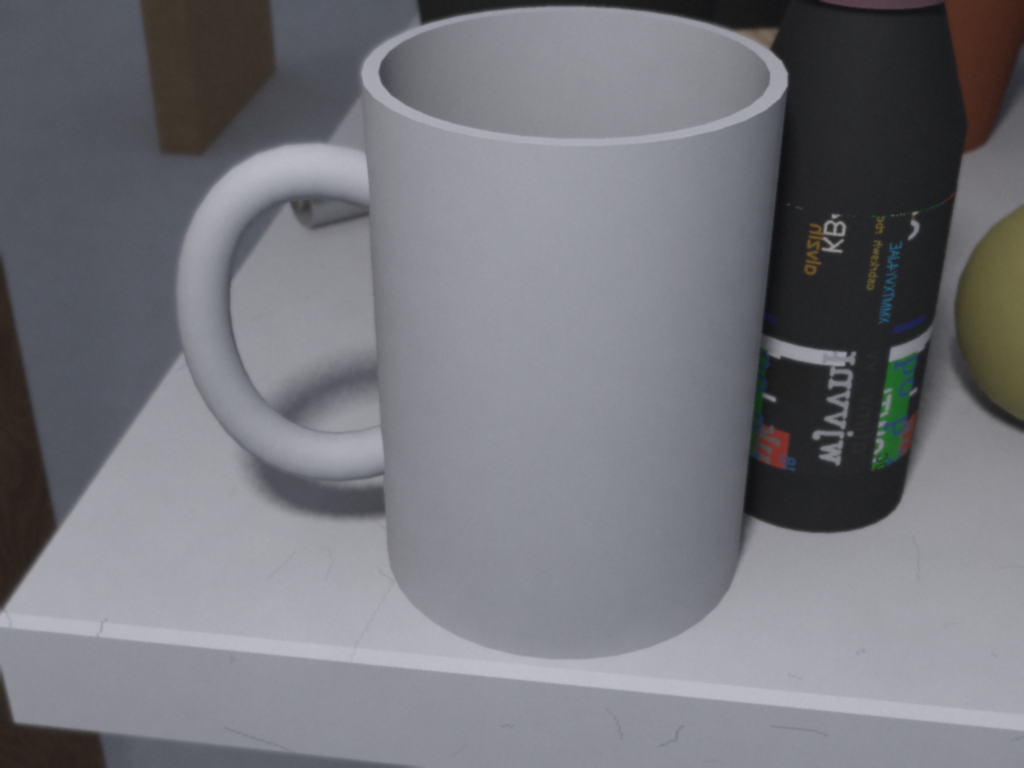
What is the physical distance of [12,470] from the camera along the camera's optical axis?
2.975 ft

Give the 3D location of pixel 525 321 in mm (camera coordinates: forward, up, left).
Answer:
(231, 10, -2)

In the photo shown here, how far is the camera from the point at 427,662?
10.57 inches

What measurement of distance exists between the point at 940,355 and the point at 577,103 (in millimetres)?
137

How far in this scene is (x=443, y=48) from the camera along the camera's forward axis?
0.27 m

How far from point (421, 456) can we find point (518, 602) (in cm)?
3.3

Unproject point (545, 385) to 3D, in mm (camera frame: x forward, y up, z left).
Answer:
(237, 0, -6)

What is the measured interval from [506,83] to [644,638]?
0.367 feet

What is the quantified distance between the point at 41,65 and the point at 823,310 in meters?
3.14

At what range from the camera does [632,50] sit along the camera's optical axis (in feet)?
0.91

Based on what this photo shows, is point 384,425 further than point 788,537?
No

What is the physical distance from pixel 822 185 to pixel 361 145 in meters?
0.26

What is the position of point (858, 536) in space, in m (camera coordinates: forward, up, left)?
(0.301, -0.032, -0.074)

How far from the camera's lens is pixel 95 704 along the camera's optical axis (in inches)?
11.26

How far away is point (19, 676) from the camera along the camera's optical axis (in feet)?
0.94

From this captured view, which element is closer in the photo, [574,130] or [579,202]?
[579,202]

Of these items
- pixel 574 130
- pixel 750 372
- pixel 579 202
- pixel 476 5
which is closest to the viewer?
pixel 579 202

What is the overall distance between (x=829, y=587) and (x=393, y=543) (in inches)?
3.49

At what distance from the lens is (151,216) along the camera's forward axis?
244.2cm

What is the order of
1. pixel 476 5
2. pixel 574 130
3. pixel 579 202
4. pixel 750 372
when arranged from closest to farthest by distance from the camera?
pixel 579 202
pixel 750 372
pixel 574 130
pixel 476 5

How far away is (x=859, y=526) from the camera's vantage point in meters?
0.30

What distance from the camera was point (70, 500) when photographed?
1.73m
